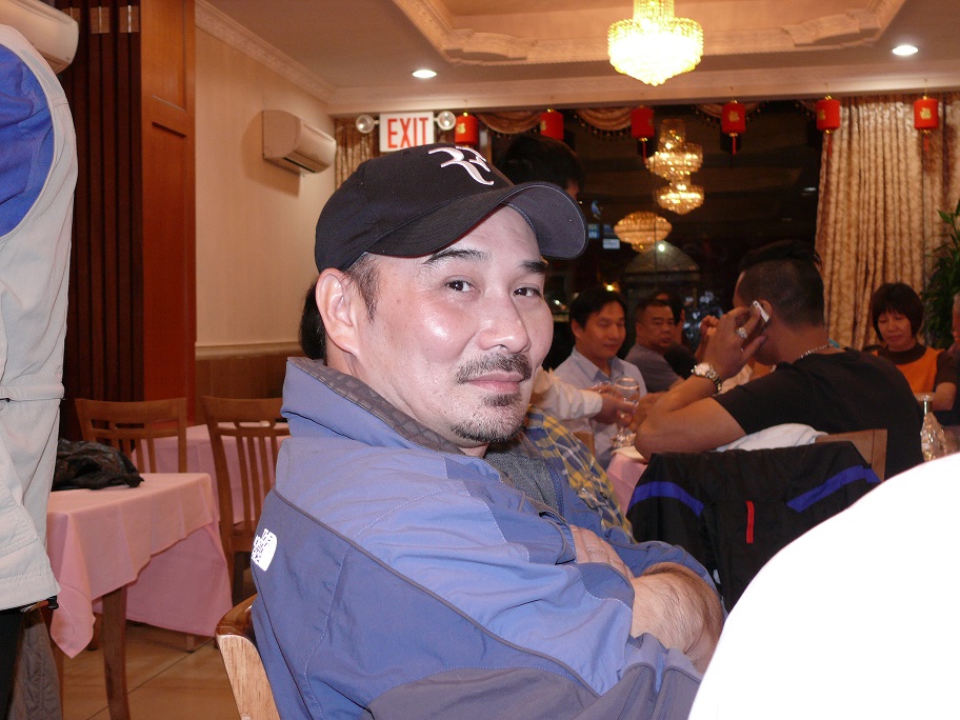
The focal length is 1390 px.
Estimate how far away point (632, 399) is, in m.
3.96
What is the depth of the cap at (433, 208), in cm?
112.0
